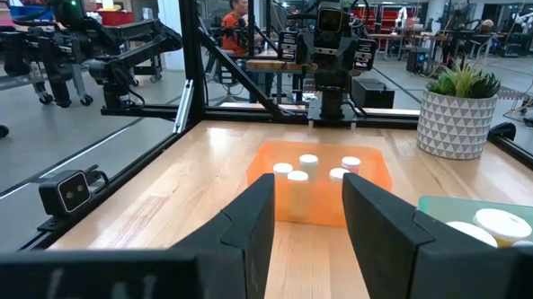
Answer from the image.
Does aligning the hand with the white cap seen at 504,225 involve moving right?
A. No B. Yes

B.

How much more must the gripper move forward for its fingers to be level with the white cap seen at 504,225?
A. 255 millimetres B. 473 millimetres C. 138 millimetres D. 74 millimetres

C.

Before grasping, in my camera's picture, do I need to go up or down to point straight at the white cap seen at 504,225?
A. up B. down

B.

